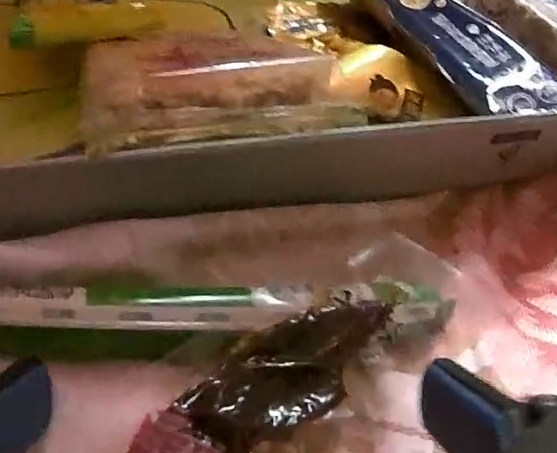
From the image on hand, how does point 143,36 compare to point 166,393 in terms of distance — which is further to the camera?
point 143,36

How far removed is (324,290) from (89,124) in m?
0.083

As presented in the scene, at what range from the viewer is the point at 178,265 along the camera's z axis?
0.600 feet

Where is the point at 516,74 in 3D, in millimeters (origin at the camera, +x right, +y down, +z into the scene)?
(102, -64, 254)

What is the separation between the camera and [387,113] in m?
0.241

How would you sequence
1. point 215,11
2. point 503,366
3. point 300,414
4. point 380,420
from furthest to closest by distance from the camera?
point 215,11 > point 503,366 > point 380,420 > point 300,414

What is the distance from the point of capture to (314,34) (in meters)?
0.290

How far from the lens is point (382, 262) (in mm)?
208

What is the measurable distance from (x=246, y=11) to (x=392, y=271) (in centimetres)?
17.3

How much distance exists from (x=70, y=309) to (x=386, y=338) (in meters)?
0.089

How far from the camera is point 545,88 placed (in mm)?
247

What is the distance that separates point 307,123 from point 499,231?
0.094 metres

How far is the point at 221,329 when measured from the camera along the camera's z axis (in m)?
0.167

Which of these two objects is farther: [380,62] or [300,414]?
[380,62]

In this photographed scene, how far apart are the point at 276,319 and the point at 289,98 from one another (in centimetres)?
6.5

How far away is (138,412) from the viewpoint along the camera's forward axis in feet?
0.519

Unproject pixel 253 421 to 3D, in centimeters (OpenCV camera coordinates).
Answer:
(-0.6, 4.6, 14.7)

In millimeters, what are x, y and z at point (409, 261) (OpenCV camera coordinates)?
(44, 12, 210)

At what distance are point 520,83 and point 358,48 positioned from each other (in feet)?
0.231

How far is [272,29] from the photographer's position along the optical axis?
0.960 ft

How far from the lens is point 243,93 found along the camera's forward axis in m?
0.182

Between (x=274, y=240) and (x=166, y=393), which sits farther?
(x=274, y=240)

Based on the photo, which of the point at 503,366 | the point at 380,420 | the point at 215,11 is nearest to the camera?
the point at 380,420
